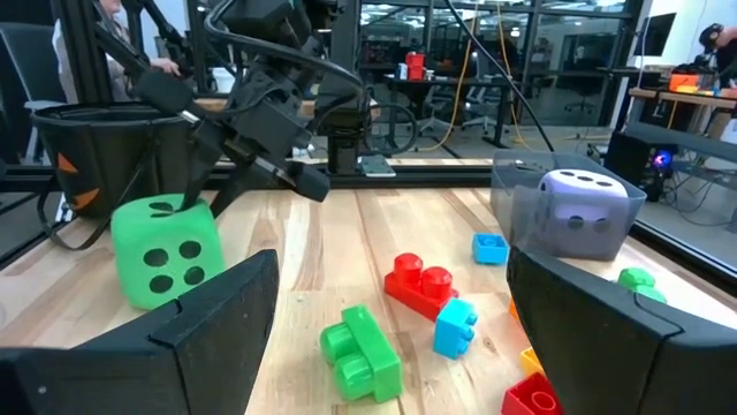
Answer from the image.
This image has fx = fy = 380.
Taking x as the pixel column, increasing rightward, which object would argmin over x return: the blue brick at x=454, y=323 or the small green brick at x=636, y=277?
The blue brick
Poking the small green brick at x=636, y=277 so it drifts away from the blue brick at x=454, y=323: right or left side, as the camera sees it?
Left
